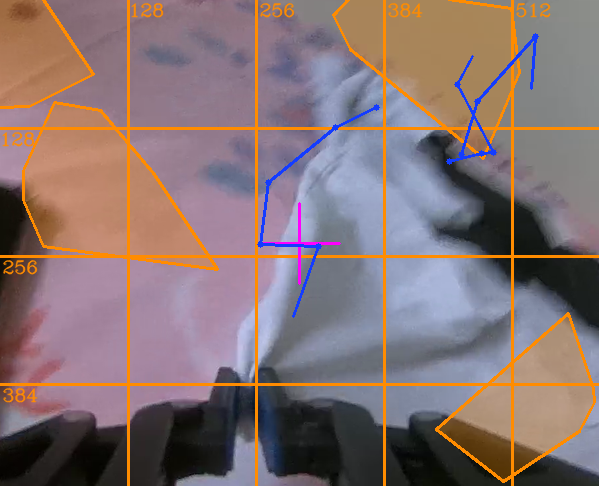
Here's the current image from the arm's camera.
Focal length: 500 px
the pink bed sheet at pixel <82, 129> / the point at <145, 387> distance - 14.9 centimeters
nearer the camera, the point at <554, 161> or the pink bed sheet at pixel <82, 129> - the pink bed sheet at pixel <82, 129>
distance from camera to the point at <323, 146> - 35.0 centimeters
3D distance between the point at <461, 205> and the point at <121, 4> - 31.4 centimeters
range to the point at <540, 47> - 47.6 centimeters
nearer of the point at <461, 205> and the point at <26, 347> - the point at <26, 347>
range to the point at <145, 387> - 18.6 centimeters
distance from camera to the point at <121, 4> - 35.9 centimeters
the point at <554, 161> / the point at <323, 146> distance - 37.1 centimeters
